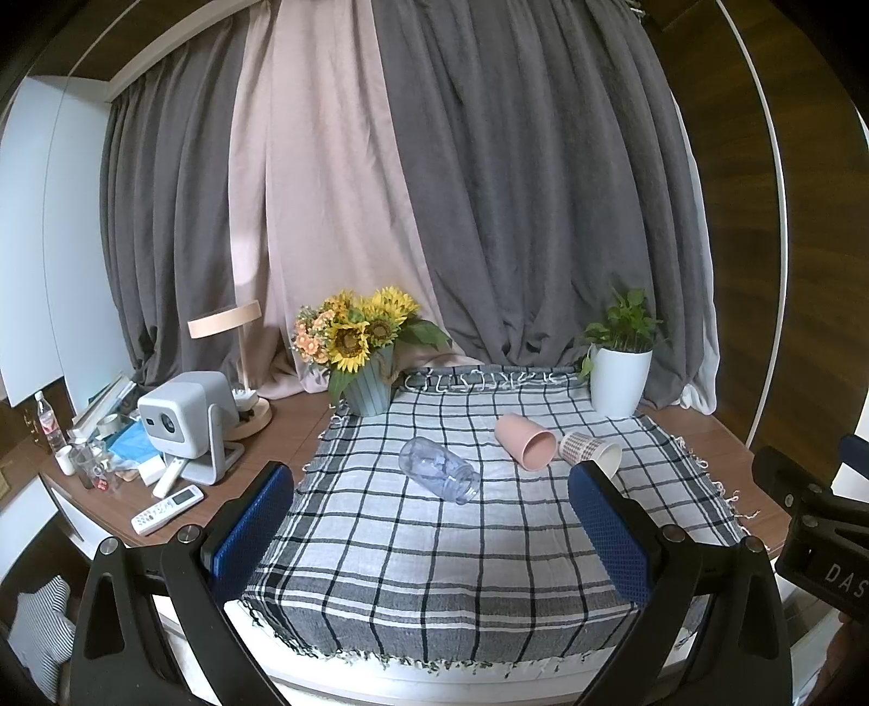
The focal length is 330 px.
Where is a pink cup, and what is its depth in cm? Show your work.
Location: (532, 445)
Endpoints: (510, 454), (539, 425)
Apparent span = sqrt((539 - 510)^2 + (454 - 425)^2) = 41 px
Physical span: about 6.8 cm
Depth = focal length * physical span / apparent span = 330 * 6.8 / 41 = 54.7 cm
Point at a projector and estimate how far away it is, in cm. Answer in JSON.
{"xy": [188, 413], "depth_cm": 45.8}
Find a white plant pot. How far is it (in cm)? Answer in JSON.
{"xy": [619, 373], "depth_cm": 60.3}
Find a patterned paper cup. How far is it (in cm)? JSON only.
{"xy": [577, 447], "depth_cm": 50.0}
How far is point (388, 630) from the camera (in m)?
0.29
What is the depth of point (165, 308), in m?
0.77
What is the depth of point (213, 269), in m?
0.76
